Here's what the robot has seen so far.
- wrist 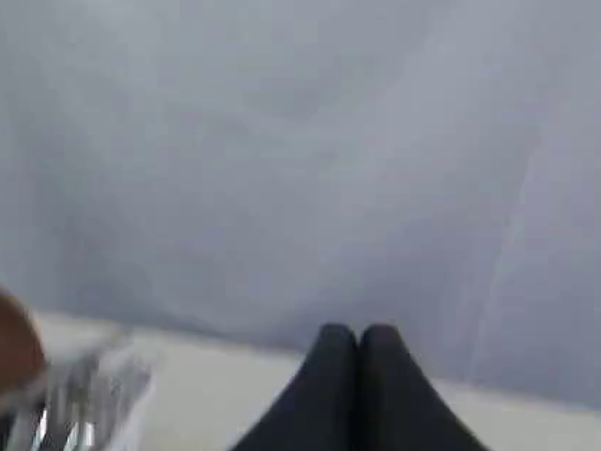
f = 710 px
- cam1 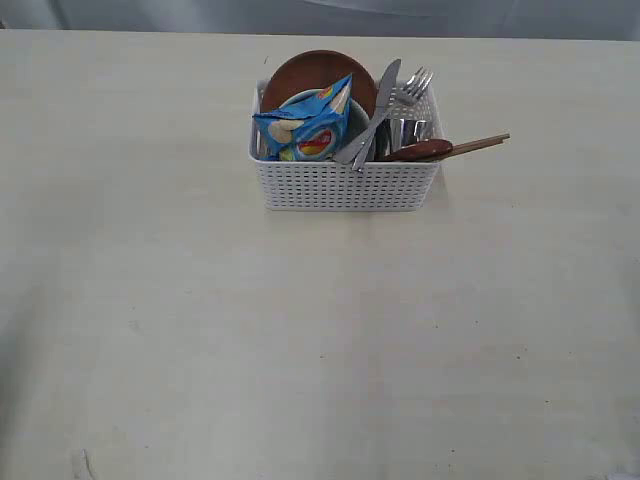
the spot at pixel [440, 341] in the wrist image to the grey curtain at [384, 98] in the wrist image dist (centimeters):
23.1
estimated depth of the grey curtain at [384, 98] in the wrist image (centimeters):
59.2
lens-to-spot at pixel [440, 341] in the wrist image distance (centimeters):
65.5
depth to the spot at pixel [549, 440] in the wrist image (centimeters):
56.5
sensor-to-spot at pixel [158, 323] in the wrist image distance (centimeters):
68.5
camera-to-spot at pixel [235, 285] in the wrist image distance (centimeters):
66.3
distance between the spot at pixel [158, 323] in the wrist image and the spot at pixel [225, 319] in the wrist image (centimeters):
6.4
